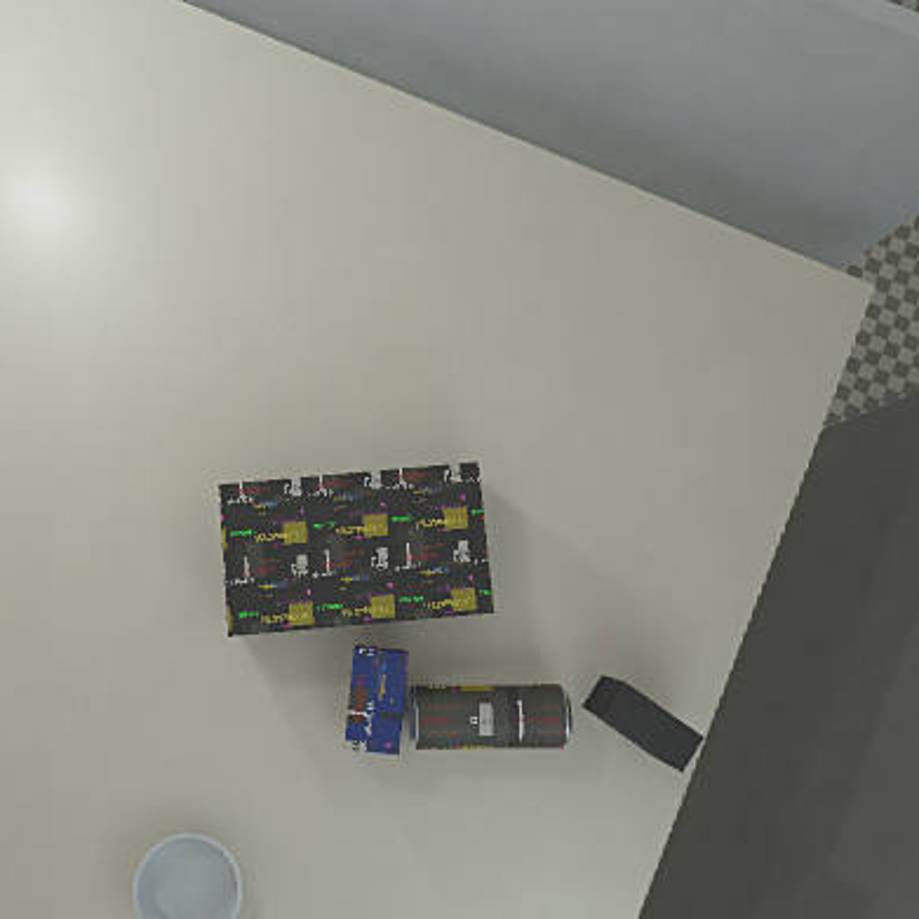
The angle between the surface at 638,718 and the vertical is 89 deg.
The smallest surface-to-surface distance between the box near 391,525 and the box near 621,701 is 11.6 centimetres.
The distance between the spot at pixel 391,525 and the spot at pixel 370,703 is 14.9 centimetres.
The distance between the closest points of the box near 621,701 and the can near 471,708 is 1.9 centimetres.
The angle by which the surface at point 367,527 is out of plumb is 90 deg.
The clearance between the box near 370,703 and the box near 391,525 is 1.8 centimetres.
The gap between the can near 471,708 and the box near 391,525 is 5.6 centimetres.
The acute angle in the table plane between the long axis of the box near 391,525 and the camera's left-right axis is 6 deg.
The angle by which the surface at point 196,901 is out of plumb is 90 deg.
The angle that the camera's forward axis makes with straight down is 11 deg.
